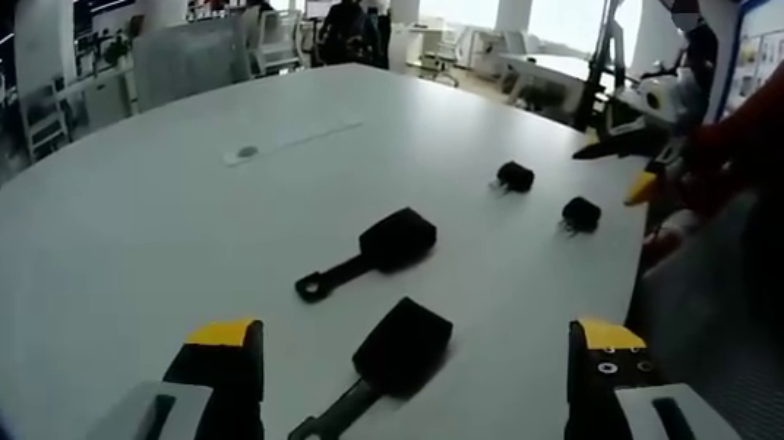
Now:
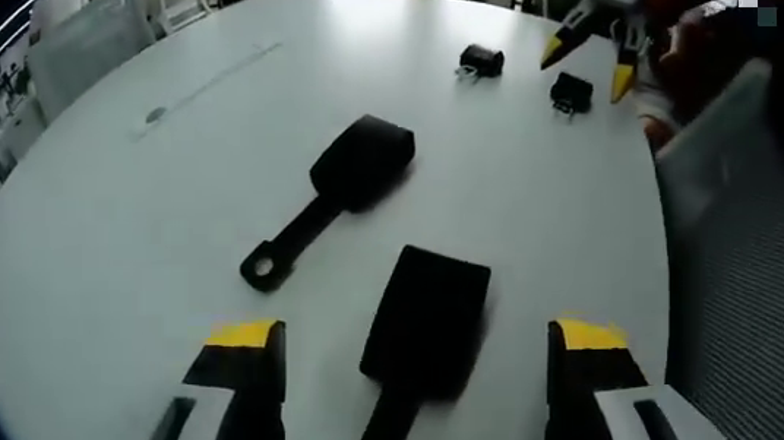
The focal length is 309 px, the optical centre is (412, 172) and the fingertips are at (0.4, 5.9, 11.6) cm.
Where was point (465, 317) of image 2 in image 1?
[424, 347]
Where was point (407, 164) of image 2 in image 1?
[429, 248]
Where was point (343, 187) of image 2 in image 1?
[378, 253]
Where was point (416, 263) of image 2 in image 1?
[406, 310]
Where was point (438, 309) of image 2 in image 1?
[409, 337]
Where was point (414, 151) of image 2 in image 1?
[435, 241]
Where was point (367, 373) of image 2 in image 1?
[354, 364]
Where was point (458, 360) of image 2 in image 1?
[412, 372]
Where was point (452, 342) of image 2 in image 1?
[411, 360]
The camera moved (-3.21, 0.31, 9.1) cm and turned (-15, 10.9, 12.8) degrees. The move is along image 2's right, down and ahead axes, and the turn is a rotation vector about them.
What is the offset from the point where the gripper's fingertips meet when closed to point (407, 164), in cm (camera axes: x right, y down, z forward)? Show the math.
In image 1: (429, 248)
Lens distortion: small
With the camera's turn undone = (429, 248) rotated by (15, -10.9, -12.8) degrees = (378, 167)
Shift in x = 378 - 407 = -29 px
Pixels from centre = 378 - 412 = -34 px
Depth = (focal length * move right - pixels from centre * move ahead) / shift = (309 * (-3.21) - (-34) * 9.1) / (-29) = (-991.89 - (-309.4)) / (-29) = -682.49 / (-29) = 23.5 cm
Right of the camera = (x - centre x) * depth / focal length = (407 - 412) * 23.5 / 309 = -0.4 cm
Down from the camera = (y - centre y) * depth / focal length = (164 - 172) * 23.5 / 309 = -0.6 cm
From the fingertips = (right, down, depth) - fingertips = (-0.4, -0.6, 23.5) - (0.4, 5.9, 11.6) = (-0.8, -6.5, 11.9) cm
Would the fingertips close on that exact spot? no
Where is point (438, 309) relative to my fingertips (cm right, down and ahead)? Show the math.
In image 1: (409, 337)
Lens distortion: too large to triangulate
Depth: about 13.7 cm
Right of the camera: about 1.2 cm
Down from the camera: about 6.5 cm
From the fingertips = (right, down, depth) - fingertips = (1.2, 6.5, 13.7) - (0.4, 5.9, 11.6) = (0.8, 0.6, 2.1) cm
Would the fingertips close on that exact spot? no
